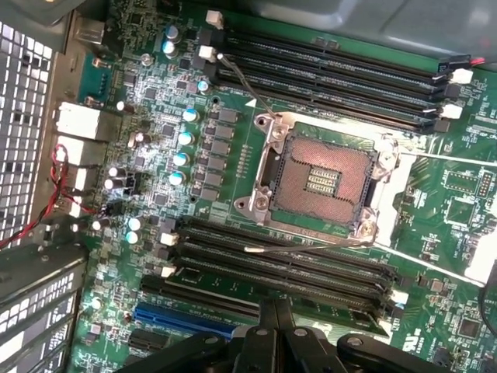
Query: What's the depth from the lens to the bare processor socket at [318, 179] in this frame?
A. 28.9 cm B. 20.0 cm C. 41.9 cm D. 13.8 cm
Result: B. 20.0 cm
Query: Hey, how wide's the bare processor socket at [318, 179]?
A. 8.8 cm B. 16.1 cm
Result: A. 8.8 cm
